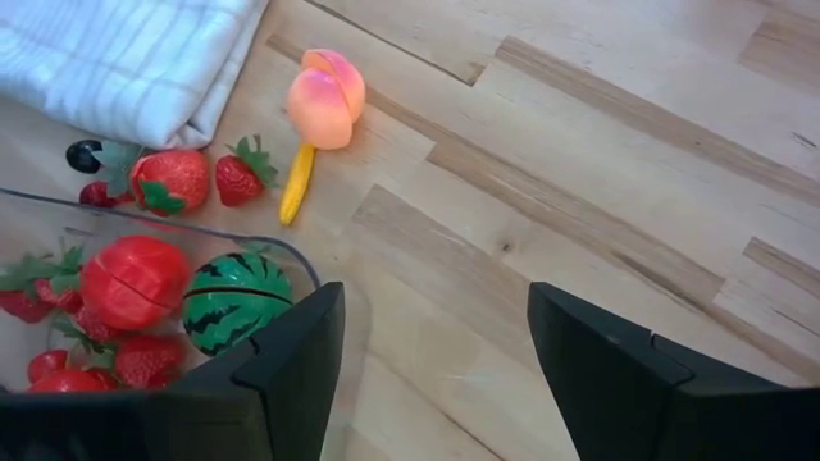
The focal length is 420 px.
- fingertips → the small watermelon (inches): 6
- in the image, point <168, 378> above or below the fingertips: below
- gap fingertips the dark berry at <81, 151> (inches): 13
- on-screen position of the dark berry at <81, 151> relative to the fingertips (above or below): above
